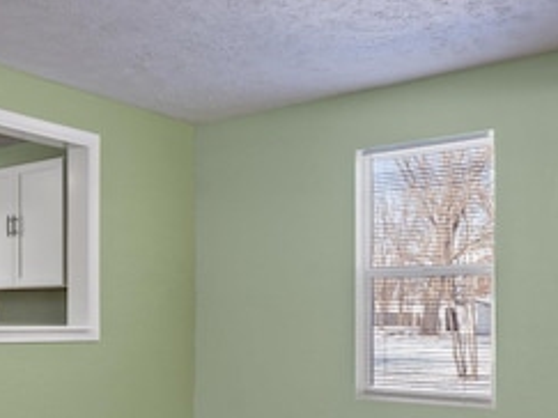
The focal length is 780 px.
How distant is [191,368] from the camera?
5081 millimetres

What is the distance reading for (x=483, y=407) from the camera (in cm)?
405

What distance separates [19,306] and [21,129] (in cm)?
171

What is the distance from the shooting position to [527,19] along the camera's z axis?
3.65 meters

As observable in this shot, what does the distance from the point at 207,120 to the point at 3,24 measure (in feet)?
6.25

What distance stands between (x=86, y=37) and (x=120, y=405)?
2.13 meters

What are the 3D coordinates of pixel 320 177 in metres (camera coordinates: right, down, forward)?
(0.22, -0.17, 4.73)

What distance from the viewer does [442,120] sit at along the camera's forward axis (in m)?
4.35

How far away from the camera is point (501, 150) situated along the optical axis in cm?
417

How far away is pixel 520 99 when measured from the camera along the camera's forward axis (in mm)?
4151

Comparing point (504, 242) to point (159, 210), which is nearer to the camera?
point (504, 242)

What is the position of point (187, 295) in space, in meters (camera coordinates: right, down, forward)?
(-0.61, 0.57, 5.10)

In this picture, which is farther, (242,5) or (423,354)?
(423,354)

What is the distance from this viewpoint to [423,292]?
439 centimetres

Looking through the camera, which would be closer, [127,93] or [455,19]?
[455,19]

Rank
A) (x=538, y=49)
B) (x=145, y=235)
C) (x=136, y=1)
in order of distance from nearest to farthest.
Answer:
(x=136, y=1)
(x=538, y=49)
(x=145, y=235)

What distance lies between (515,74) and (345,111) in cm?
93

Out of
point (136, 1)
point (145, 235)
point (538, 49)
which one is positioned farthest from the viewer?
point (145, 235)

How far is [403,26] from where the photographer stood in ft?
12.0

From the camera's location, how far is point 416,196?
450 cm

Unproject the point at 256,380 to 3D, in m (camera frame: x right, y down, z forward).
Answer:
(-0.15, 1.07, 4.83)

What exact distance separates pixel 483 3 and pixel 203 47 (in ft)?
4.06

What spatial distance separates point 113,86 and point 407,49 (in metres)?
1.57
